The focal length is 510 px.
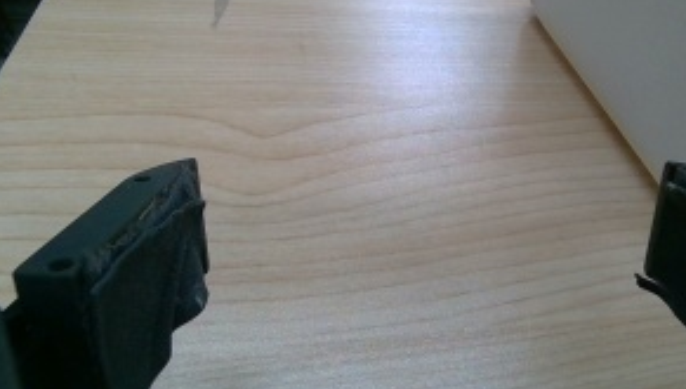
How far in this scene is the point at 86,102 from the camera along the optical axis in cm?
17.4

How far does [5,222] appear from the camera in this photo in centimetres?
13.9

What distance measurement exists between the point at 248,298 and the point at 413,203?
56 mm

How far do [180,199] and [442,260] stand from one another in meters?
0.079

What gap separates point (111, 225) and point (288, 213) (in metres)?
0.079

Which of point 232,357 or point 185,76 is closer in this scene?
point 232,357

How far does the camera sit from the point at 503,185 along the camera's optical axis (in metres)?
0.161

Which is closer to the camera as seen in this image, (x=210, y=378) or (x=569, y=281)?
(x=210, y=378)

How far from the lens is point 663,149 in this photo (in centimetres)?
15.6

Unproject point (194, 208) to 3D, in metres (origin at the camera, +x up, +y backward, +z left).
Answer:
(-0.002, -0.088, 0.025)

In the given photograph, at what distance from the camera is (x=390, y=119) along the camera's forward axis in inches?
7.05

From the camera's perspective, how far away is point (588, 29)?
0.190m

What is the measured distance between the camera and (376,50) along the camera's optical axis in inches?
8.15

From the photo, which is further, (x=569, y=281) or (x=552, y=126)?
(x=552, y=126)

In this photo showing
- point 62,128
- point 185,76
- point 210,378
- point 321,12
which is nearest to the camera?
point 210,378

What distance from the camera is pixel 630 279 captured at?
0.141 m

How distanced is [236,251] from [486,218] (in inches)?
2.88

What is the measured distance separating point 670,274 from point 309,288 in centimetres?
8.1

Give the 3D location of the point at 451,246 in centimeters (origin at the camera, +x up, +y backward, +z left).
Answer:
(-1.5, -14.4, -3.1)

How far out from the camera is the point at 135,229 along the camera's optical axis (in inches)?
2.85

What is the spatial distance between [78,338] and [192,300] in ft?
0.090

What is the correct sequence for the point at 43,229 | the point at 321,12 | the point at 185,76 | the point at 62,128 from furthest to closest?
the point at 321,12 > the point at 185,76 > the point at 62,128 > the point at 43,229

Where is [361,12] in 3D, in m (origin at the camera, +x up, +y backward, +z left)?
(0.082, -0.226, -0.009)
